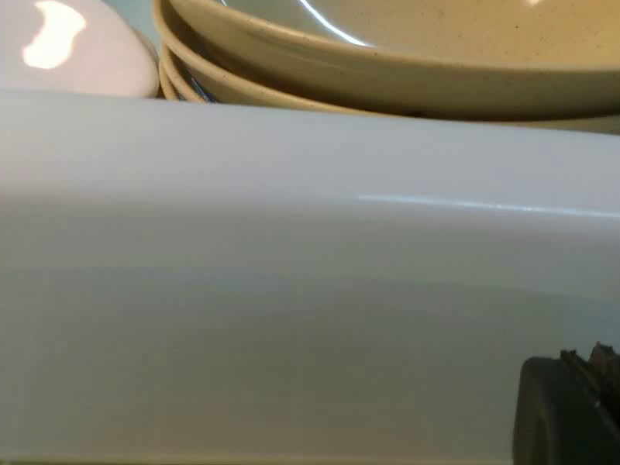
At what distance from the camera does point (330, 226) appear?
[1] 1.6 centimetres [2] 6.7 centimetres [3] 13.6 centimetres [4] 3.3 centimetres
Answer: [3] 13.6 centimetres
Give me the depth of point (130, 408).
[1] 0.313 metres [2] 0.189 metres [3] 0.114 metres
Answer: [2] 0.189 metres
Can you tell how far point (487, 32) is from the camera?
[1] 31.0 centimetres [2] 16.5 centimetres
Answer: [1] 31.0 centimetres
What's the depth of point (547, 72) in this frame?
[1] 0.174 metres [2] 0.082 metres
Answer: [1] 0.174 metres
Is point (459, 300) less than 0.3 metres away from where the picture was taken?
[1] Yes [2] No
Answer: [1] Yes
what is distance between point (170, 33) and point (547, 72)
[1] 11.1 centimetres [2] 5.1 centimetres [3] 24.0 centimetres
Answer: [1] 11.1 centimetres
